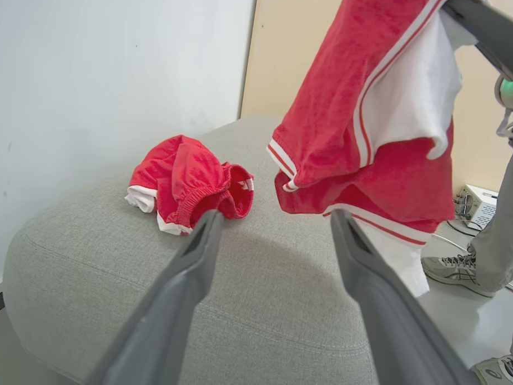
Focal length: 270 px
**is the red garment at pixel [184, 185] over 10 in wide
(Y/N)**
N

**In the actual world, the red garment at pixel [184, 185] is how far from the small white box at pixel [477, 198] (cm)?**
about 161.7 cm

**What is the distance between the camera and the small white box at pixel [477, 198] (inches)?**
about 55.3 in

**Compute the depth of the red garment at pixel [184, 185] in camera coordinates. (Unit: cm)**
about 33.7 cm

